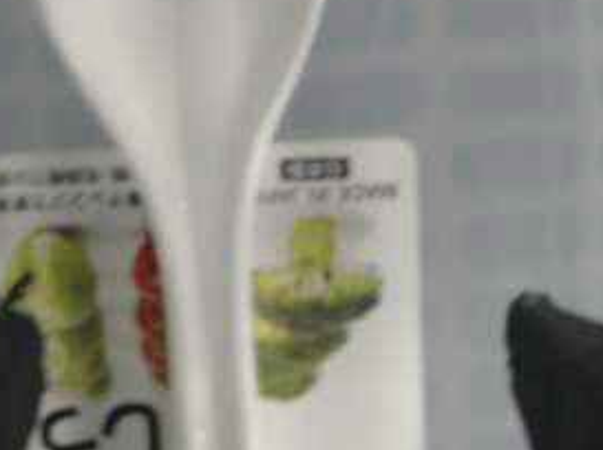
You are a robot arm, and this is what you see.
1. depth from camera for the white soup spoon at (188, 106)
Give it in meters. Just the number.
0.172
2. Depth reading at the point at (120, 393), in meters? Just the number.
0.188
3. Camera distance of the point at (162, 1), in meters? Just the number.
0.168
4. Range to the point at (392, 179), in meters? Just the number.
0.184
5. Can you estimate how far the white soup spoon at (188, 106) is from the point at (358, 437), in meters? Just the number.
0.051
